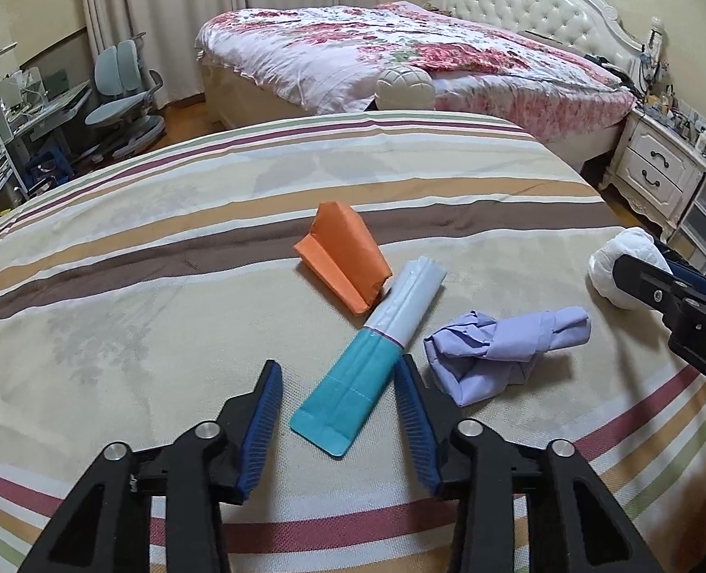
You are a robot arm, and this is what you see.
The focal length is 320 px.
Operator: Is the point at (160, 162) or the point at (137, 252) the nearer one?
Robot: It looks like the point at (137, 252) is nearer.
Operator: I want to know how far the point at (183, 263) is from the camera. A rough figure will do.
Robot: Around 16 centimetres.
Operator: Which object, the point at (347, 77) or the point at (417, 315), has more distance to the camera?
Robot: The point at (347, 77) is more distant.
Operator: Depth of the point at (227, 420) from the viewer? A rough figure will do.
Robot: 8 centimetres from the camera.
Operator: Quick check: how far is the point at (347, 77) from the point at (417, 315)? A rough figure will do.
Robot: About 47 centimetres, straight-line.
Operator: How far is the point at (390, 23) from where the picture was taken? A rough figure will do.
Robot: Its depth is about 94 centimetres.
